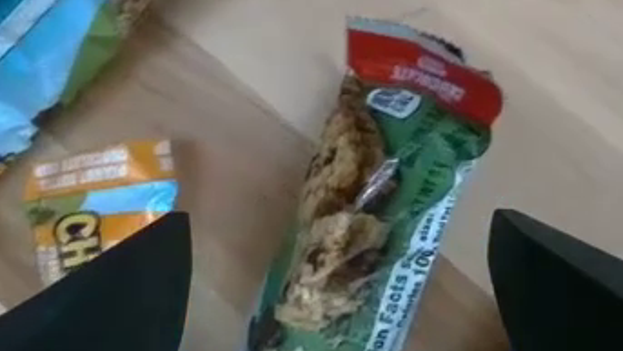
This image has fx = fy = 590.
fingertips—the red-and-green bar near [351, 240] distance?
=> 12 millimetres
